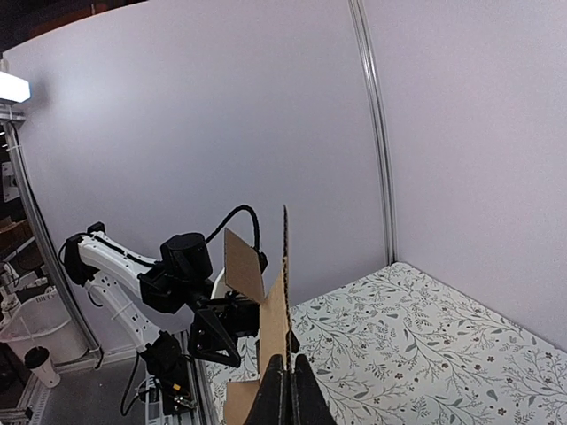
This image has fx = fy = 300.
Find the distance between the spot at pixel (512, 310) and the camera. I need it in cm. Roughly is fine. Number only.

57

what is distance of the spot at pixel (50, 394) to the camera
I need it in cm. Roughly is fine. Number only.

57

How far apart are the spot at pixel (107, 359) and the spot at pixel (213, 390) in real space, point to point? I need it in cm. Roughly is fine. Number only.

39

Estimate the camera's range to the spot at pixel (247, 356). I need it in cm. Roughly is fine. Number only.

70

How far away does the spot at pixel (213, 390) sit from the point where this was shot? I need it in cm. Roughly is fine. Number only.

60

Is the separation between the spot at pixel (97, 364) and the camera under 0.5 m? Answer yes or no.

no

